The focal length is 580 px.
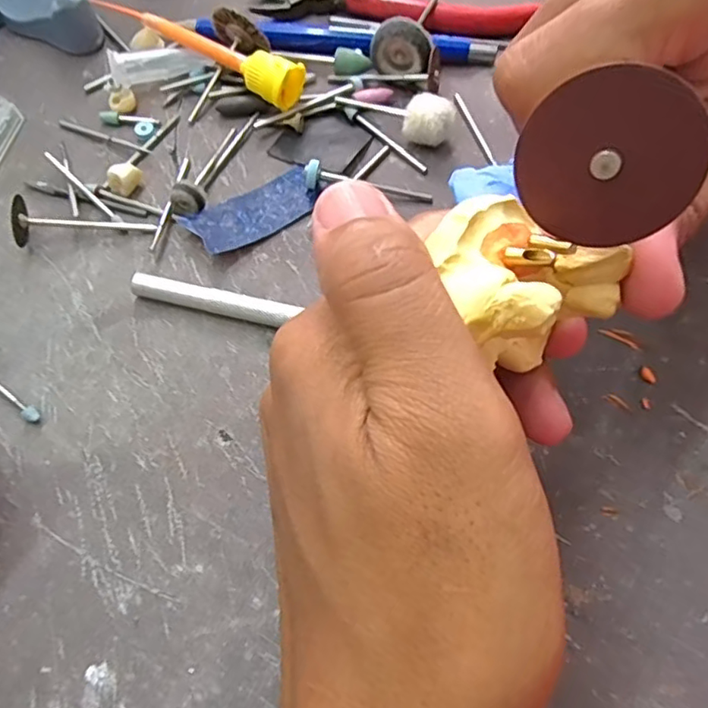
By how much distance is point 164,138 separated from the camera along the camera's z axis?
22.5cm

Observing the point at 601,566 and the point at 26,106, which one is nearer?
the point at 601,566

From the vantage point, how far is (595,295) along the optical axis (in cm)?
13.1

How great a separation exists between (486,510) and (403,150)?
6.57 inches

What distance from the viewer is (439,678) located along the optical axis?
91mm

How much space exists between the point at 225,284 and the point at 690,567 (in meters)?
0.167

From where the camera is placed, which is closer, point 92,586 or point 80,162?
point 92,586

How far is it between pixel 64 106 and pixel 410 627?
234mm

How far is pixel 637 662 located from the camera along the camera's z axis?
0.155m

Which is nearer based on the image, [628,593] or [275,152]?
[628,593]

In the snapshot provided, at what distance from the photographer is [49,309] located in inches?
7.68

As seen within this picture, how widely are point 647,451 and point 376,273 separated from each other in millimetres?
126

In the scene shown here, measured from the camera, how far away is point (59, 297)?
7.76 inches

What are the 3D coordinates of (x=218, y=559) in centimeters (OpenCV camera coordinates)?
(-3.9, 5.9, 16.3)

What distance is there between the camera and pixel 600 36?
134 mm

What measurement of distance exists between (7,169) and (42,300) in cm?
6.1

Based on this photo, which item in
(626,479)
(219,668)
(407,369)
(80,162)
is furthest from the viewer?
(80,162)

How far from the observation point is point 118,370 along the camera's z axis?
0.610 ft

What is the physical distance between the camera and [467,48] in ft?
0.800

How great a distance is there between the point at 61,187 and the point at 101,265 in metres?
0.036

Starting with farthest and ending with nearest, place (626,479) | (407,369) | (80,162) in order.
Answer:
(80,162), (626,479), (407,369)

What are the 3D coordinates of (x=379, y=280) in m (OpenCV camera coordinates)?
(0.004, -0.012, 0.100)

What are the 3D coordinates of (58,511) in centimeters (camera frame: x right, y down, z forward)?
(-8.7, 4.6, 16.7)
